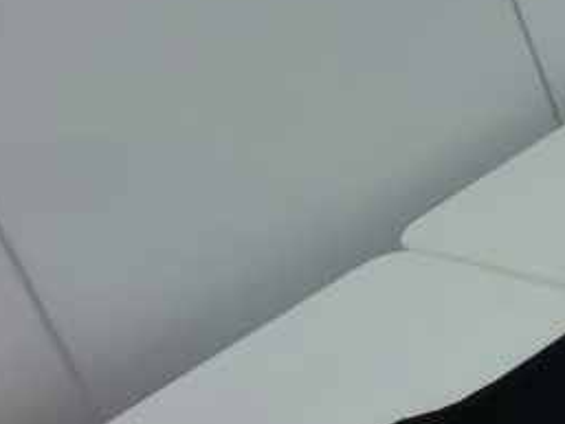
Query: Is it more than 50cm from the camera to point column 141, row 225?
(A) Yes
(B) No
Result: A
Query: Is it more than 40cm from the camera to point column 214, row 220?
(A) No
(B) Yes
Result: B
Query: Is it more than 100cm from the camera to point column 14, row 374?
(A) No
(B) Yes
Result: A
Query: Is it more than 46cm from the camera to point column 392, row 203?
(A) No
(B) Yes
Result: B
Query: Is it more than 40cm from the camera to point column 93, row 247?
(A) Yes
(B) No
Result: A
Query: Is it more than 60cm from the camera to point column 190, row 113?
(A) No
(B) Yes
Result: B
